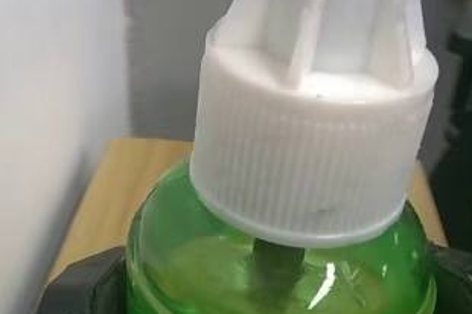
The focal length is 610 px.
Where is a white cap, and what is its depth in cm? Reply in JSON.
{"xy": [318, 81], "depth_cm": 5.9}
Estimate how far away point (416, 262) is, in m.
0.075
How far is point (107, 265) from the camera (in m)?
0.080
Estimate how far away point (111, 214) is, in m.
0.450
